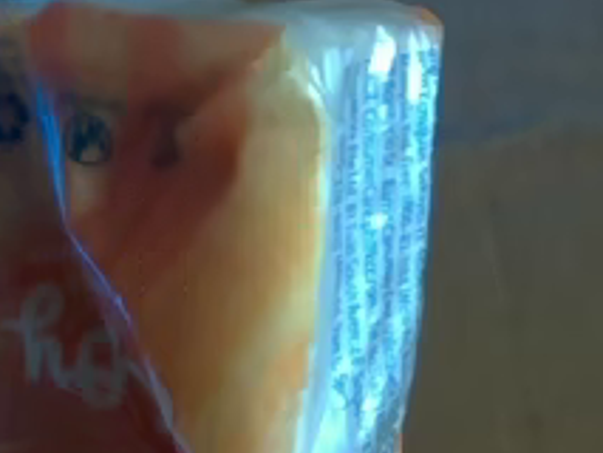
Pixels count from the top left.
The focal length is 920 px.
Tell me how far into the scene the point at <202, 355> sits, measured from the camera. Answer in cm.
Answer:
7.6 centimeters
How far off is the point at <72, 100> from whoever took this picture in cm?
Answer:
7.7 centimeters
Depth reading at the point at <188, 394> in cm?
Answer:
7.6 centimeters
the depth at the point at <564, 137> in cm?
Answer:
19.4 centimeters
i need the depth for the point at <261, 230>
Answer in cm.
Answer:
7.3 centimeters
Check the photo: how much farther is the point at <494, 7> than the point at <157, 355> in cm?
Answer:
11.2 centimeters
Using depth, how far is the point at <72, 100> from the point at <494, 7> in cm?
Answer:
13.1 centimeters
